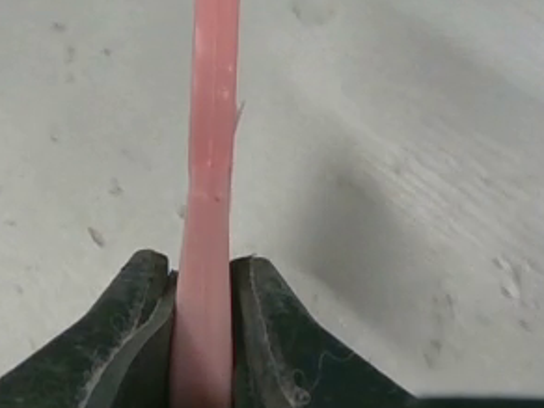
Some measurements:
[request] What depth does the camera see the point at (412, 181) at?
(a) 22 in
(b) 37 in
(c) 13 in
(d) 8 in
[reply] (c) 13 in
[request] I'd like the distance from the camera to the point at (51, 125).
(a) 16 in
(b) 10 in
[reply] (a) 16 in
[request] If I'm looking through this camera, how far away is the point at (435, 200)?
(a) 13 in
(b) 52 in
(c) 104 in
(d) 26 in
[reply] (a) 13 in
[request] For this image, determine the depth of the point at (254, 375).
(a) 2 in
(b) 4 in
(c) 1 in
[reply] (b) 4 in
